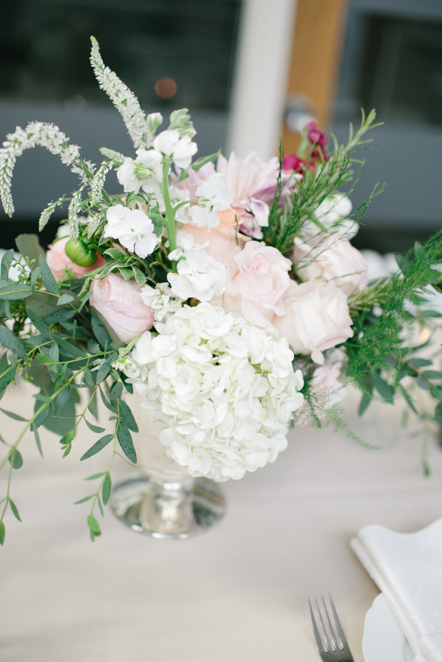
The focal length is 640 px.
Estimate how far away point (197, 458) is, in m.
0.514
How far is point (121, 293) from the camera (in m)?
0.514
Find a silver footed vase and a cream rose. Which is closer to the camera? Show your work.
Silver footed vase: pixel (163, 489), depth ≈ 65.7 cm
Cream rose: pixel (315, 318), depth ≈ 52.9 cm
Comparison: 52.9 < 65.7
Closer: cream rose
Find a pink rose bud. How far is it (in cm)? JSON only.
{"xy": [121, 306], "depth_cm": 51.3}
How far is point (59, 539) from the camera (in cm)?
60.5
